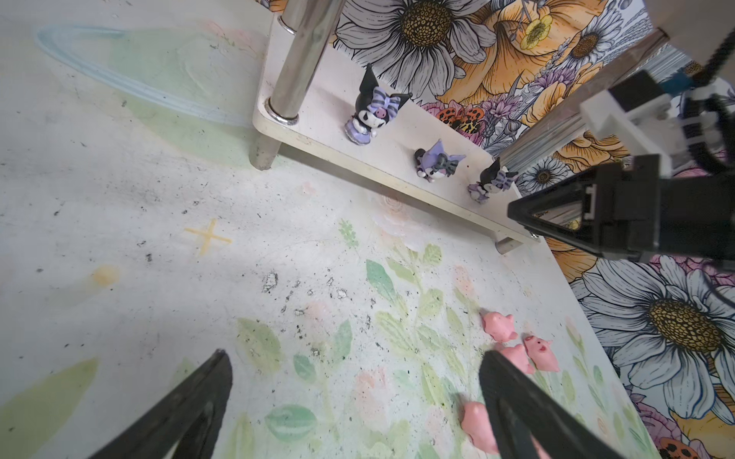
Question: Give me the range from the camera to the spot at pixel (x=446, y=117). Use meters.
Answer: Around 0.718 m.

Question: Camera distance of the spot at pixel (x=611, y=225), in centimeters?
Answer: Around 19.9 cm.

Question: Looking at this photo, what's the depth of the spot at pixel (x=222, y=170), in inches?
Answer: Around 9.5 in.

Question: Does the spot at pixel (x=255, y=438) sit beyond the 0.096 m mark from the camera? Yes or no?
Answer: Yes.

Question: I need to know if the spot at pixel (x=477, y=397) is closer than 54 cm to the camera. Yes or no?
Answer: Yes.

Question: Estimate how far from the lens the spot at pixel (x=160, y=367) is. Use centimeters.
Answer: Around 15.4 cm.

